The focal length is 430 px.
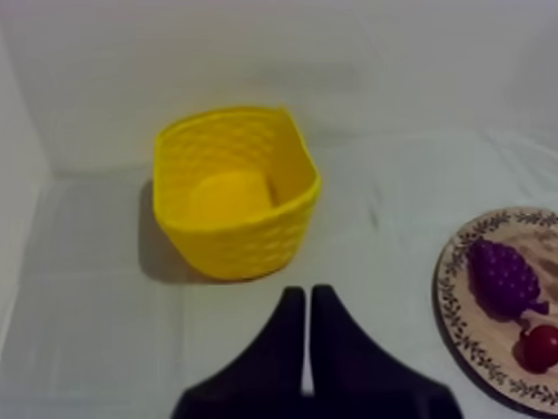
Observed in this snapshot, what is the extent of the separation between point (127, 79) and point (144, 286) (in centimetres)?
32.3

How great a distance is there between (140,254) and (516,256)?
0.490m

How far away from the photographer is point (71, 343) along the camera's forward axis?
475 mm

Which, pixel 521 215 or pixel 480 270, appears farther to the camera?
pixel 521 215

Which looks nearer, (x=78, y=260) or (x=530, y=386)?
(x=530, y=386)

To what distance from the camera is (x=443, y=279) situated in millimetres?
501

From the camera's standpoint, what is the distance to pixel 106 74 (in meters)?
0.614

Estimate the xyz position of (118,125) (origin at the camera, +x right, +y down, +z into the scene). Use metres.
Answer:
(-0.267, -0.139, 0.672)

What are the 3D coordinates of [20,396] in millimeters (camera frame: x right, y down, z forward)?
(-316, 225, 418)

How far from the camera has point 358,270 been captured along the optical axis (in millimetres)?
535

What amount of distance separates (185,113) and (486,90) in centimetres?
53.2

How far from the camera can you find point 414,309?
1.596 feet

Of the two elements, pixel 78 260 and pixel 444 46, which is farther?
pixel 444 46

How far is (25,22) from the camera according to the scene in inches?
21.07

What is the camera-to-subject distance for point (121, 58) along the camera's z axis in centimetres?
60.2

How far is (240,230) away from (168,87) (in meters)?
0.318

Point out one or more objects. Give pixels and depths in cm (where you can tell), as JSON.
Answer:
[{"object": "grapes", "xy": [505, 278], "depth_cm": 44.7}, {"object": "basket", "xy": [237, 206]}]

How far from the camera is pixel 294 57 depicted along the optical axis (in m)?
0.637
